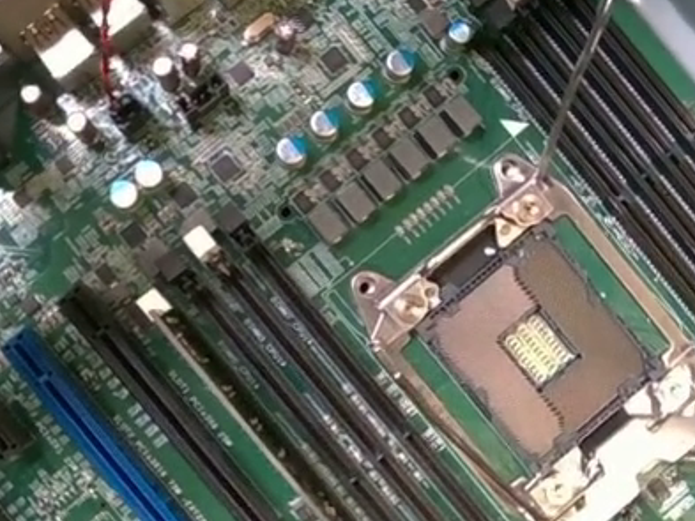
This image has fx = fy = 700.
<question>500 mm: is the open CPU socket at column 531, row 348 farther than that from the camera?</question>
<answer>no</answer>
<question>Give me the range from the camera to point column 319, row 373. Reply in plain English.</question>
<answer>Point column 319, row 373 sits about 201 mm away.</answer>
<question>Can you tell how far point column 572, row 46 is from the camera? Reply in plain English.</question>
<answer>The depth is 214 mm.</answer>
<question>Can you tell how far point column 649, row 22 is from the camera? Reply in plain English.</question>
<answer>Approximately 222 mm.</answer>
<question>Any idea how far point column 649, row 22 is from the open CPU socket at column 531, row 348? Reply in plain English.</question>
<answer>I get 108 mm.</answer>
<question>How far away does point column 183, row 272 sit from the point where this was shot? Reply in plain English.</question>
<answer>186 mm from the camera.</answer>
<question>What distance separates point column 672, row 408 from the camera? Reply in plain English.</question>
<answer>Point column 672, row 408 sits about 210 mm away.</answer>
